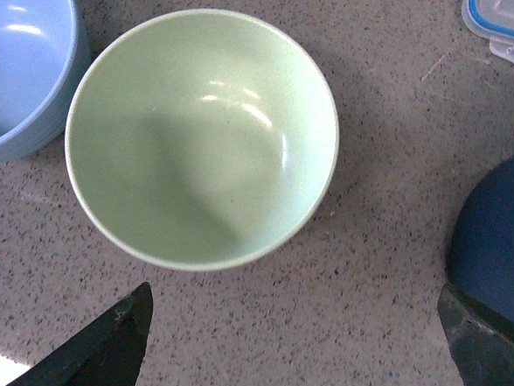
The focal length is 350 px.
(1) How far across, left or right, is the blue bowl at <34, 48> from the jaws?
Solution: 16.2 cm left
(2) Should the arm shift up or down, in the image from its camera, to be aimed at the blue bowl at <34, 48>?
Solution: up
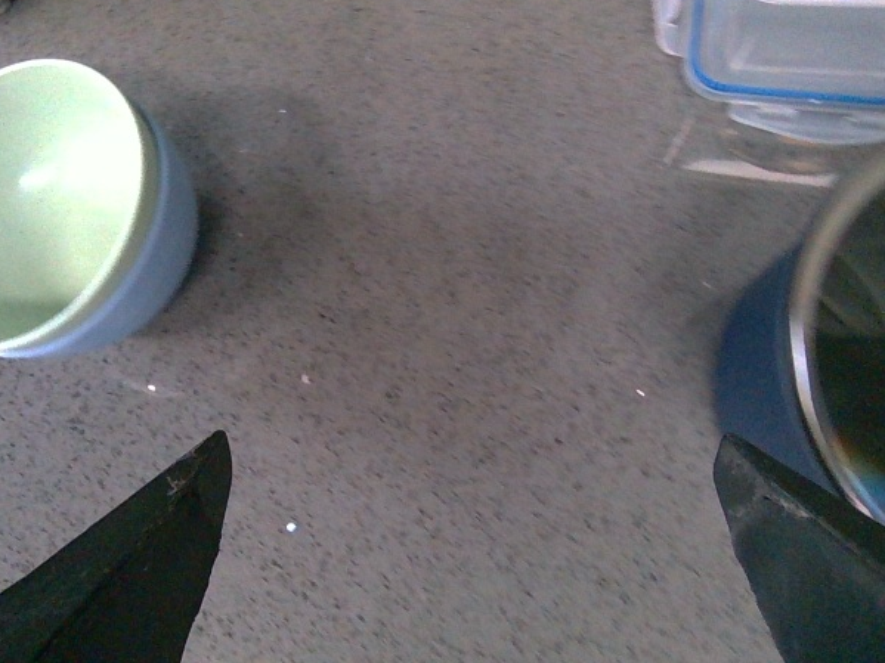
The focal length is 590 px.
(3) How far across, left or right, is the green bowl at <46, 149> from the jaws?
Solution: 19.8 cm left
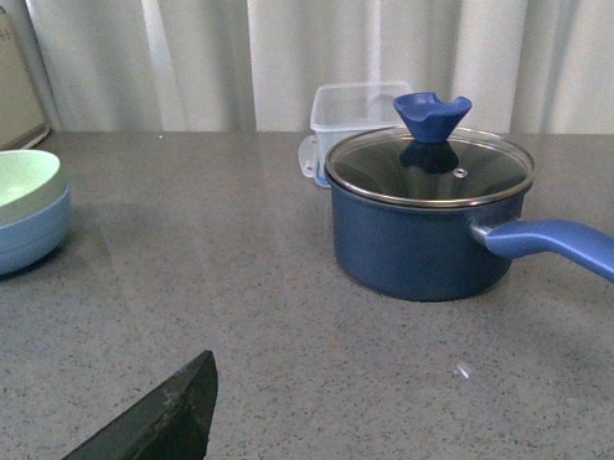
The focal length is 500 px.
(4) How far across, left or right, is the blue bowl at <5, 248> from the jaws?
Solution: 30.3 cm left
